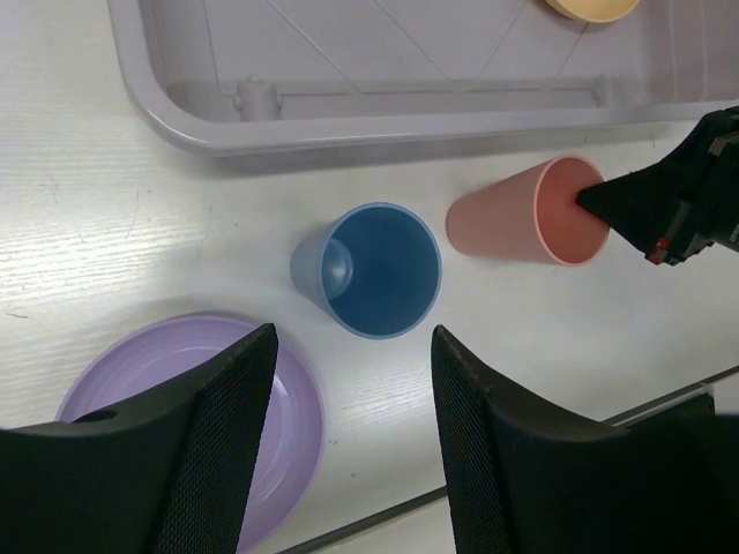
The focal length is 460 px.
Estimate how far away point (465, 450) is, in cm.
9.4
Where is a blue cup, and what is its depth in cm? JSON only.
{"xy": [367, 268], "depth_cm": 39.5}
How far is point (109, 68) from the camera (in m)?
0.333
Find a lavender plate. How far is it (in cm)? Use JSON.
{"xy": [176, 345], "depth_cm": 34.8}
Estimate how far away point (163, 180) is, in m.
0.351
